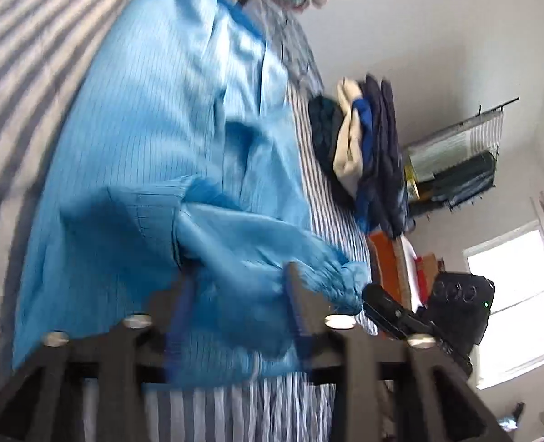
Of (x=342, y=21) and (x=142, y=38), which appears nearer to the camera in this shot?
(x=142, y=38)

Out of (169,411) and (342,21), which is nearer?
(169,411)

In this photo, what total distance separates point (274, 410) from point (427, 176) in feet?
8.293

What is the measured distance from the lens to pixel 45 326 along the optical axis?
100 mm

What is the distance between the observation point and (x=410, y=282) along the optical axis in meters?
1.715

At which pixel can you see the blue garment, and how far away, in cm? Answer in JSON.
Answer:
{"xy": [154, 128], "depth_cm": 20.3}

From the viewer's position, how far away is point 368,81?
0.562m

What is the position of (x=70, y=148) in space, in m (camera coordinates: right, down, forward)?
(-0.122, -0.043, 0.135)

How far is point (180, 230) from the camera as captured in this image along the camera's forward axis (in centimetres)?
12.1

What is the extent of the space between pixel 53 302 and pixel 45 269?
0.018 meters

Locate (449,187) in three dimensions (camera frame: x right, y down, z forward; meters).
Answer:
(1.562, -0.253, 2.100)

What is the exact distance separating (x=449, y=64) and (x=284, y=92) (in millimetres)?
1999

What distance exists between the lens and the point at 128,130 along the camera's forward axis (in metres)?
0.179

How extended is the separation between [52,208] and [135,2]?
0.816ft

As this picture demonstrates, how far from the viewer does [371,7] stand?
1251 millimetres

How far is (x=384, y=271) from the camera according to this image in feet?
5.956

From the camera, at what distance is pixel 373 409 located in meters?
0.051

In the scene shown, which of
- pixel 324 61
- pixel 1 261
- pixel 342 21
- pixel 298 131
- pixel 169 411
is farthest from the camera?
pixel 324 61
